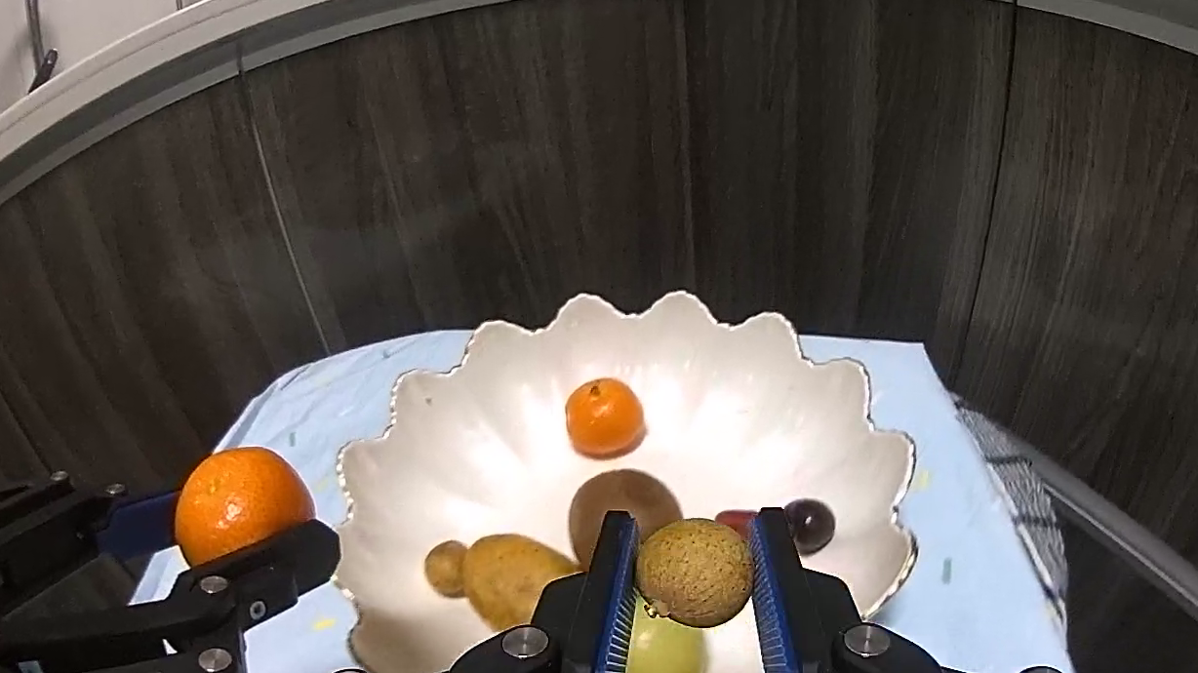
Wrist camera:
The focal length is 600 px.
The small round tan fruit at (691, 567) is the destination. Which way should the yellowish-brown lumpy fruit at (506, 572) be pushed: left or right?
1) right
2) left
1
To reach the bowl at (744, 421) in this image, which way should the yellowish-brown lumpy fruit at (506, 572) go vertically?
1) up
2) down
1
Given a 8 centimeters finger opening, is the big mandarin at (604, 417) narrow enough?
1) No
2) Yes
2
